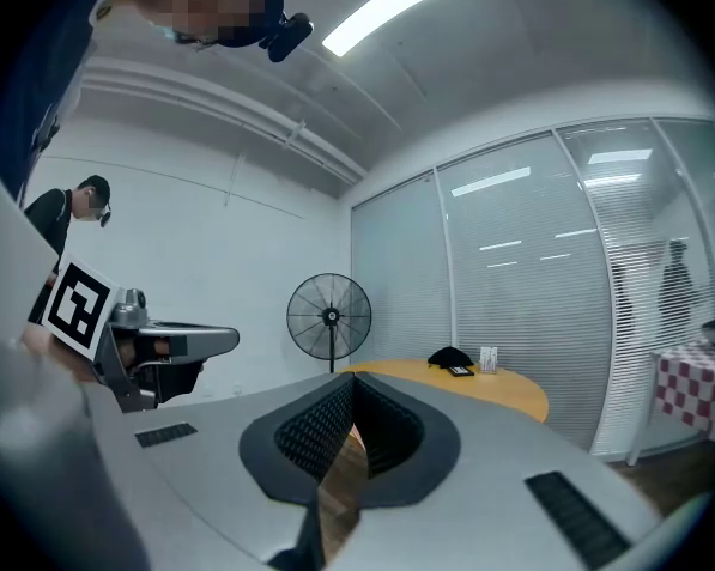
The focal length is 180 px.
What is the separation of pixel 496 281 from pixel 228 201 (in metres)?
2.206

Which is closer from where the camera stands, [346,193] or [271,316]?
[271,316]

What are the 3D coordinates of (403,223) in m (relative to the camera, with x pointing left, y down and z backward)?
(-0.415, -0.569, -1.572)

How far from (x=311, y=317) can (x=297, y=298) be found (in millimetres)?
204

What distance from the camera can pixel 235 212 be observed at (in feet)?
4.486

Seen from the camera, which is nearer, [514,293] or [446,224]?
[514,293]

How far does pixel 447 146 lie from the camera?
128.9 centimetres

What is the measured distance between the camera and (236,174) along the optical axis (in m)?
1.377

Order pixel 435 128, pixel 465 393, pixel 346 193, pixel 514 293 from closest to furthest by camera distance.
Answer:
pixel 465 393
pixel 514 293
pixel 435 128
pixel 346 193

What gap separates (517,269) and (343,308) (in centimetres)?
137.4

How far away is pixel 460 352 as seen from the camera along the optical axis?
100.4 centimetres

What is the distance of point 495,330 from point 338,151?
206.7 cm

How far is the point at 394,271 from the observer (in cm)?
158.8

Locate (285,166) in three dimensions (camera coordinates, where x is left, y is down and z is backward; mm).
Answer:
(811, -1331, -1743)

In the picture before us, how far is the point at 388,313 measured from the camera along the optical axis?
5.195 feet

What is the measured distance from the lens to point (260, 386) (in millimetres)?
1332

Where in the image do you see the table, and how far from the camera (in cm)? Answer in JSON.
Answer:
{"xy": [498, 390], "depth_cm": 55.9}

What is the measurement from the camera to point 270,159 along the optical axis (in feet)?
5.311
